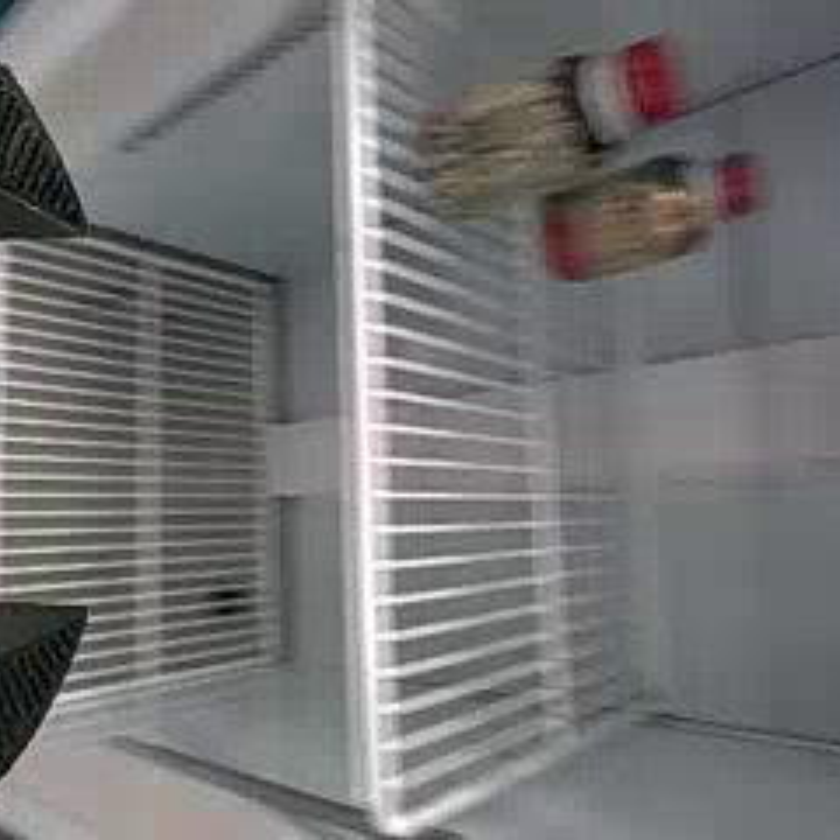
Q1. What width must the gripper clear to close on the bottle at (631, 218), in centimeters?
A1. Approx. 5.6 cm

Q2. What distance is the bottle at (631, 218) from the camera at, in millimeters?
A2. Approx. 471 mm

